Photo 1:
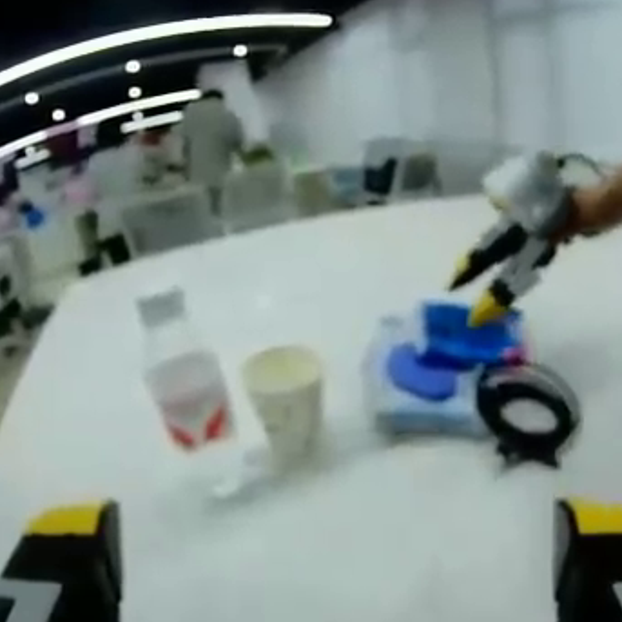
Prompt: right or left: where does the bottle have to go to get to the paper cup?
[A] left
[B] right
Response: B

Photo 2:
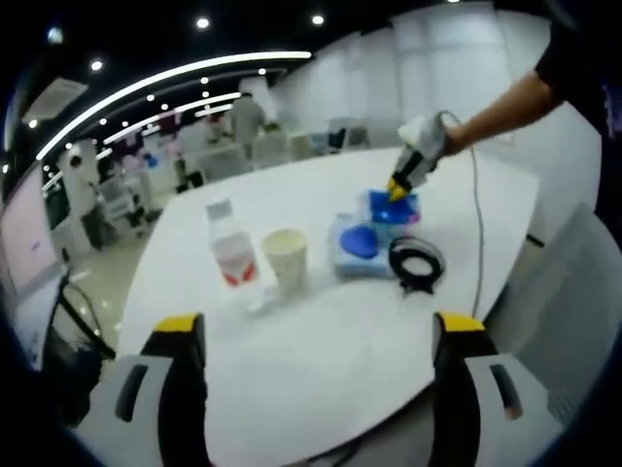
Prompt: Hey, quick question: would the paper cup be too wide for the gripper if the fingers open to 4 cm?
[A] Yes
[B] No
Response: A

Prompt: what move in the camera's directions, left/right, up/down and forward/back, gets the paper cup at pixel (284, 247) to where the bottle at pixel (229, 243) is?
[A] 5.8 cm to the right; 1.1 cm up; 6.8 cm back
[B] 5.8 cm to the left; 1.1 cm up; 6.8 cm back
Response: B

